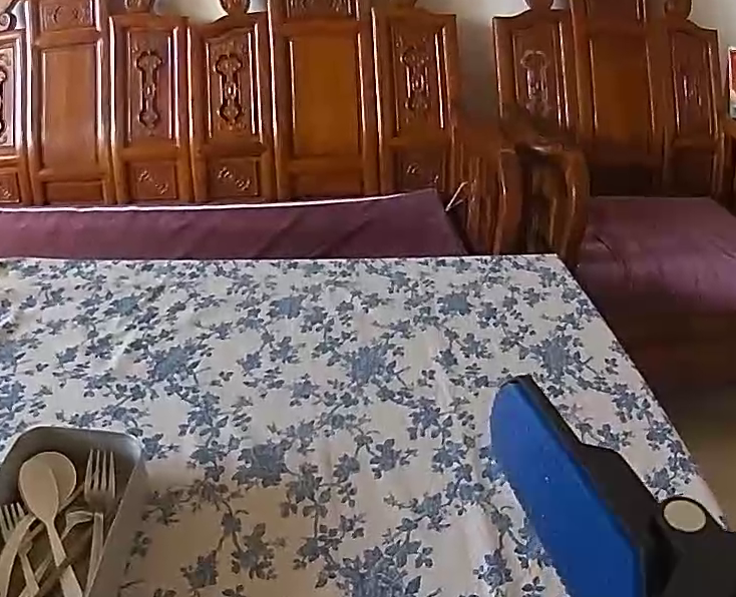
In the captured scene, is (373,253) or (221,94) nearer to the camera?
(373,253)

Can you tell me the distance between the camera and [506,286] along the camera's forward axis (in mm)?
894

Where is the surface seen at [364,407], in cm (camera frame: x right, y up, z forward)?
(-0.2, -11.6, 65.4)

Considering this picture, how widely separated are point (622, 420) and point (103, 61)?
151.2 centimetres

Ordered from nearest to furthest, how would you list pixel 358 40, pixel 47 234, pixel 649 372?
pixel 649 372
pixel 47 234
pixel 358 40

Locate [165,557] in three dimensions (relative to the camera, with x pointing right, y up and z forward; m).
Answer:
(-0.155, -0.219, 0.461)

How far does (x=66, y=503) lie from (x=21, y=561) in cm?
7.6

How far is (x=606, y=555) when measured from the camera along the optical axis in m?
0.08

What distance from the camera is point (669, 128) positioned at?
5.052 feet

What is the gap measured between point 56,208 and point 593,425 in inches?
56.92

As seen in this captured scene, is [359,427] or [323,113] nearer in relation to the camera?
[359,427]

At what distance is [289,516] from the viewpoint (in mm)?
513

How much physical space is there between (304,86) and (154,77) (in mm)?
404

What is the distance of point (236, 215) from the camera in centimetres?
143.1

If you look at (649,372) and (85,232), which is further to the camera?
(85,232)

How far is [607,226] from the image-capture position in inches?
52.23

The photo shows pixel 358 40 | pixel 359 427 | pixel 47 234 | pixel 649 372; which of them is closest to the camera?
pixel 359 427

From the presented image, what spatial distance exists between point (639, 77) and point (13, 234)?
170.7 cm

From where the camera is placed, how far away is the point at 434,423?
63.0cm

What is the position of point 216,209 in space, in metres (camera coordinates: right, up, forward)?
(-0.376, 0.219, 1.490)

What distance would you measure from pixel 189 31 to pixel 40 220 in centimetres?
64.4

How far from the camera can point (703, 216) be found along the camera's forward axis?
4.593ft

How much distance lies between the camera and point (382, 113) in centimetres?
153.0
